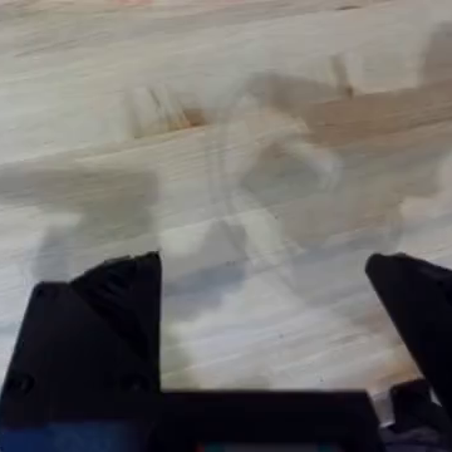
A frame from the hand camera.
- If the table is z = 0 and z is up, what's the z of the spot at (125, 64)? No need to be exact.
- 0cm.
